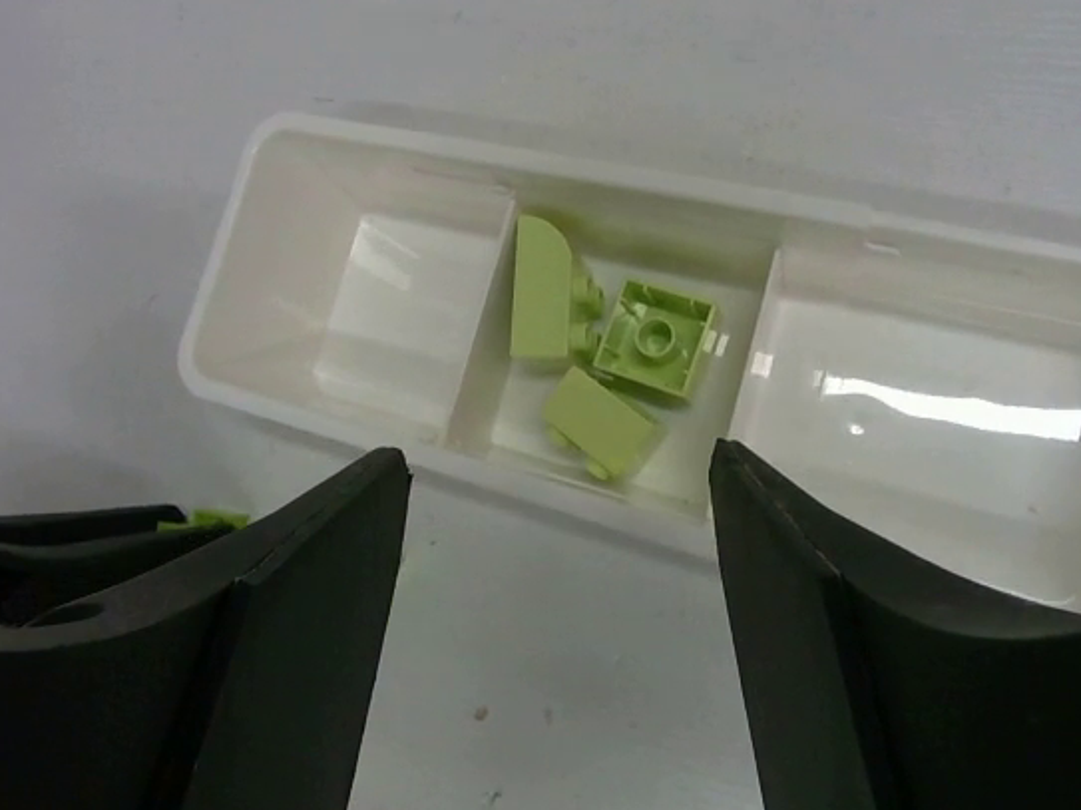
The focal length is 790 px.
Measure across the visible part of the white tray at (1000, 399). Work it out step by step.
Real span ≈ 9.8 cm
Opposite edges: (684, 551), (744, 187)
Span in the image = √((744 − 684)² + (551 − 187)²) = 369 px
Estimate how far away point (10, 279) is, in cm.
36.4
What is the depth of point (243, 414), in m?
0.317
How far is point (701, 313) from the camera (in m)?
0.249
